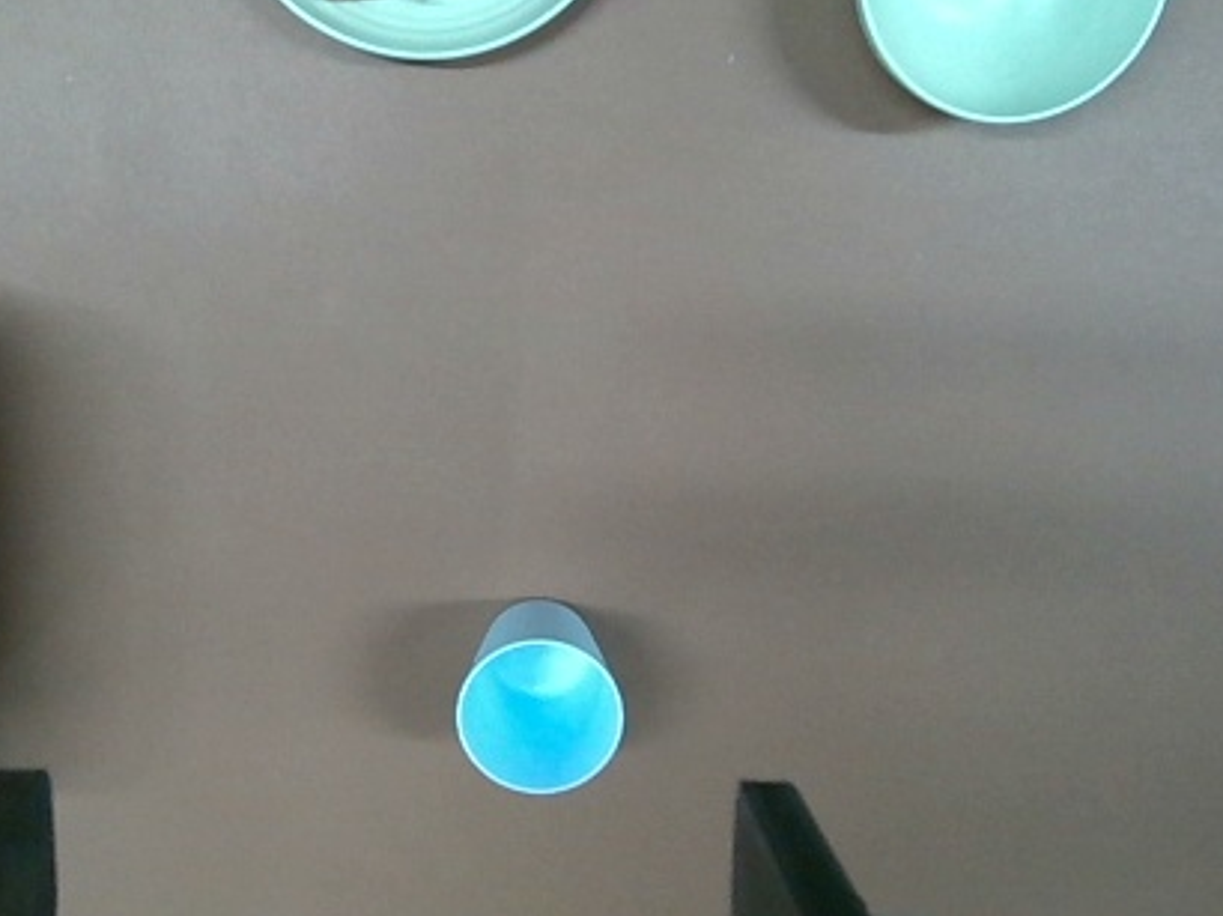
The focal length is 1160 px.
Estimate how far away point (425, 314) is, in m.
0.587
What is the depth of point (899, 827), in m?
0.634
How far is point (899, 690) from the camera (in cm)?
61.8
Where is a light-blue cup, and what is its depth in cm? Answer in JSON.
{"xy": [541, 708], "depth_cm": 59.2}
